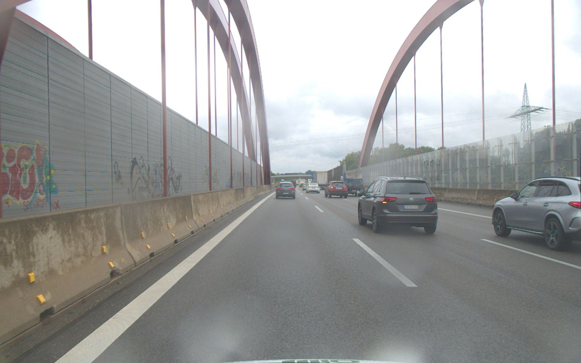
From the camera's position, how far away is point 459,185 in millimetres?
39081

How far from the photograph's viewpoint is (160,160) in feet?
67.9

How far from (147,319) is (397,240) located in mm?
8620

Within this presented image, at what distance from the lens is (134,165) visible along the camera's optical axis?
1736cm

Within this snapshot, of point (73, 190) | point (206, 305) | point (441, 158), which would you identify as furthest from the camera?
point (441, 158)

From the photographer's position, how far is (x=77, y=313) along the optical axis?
5229mm

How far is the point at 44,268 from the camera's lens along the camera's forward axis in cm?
529

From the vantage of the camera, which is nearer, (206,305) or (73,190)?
(206,305)

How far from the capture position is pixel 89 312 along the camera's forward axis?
5681 mm

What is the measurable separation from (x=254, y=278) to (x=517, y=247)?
23.1ft

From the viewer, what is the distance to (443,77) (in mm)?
47194

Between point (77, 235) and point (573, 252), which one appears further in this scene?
point (573, 252)

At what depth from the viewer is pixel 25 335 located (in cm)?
465

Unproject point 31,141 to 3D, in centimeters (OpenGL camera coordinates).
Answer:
(-561, 75, -1039)

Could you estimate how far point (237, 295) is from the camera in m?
6.45

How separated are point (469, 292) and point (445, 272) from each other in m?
1.55

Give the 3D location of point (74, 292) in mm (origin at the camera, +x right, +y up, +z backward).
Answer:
(-2547, -1248, -5632)

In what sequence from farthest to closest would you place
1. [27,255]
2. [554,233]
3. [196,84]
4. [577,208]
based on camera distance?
[196,84] → [554,233] → [577,208] → [27,255]

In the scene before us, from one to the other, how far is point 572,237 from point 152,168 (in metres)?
14.8

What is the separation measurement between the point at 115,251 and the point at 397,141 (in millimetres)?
62111

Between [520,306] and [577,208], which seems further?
[577,208]

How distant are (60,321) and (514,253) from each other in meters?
9.03

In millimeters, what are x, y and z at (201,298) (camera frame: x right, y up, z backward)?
(-1209, -1472, -6311)
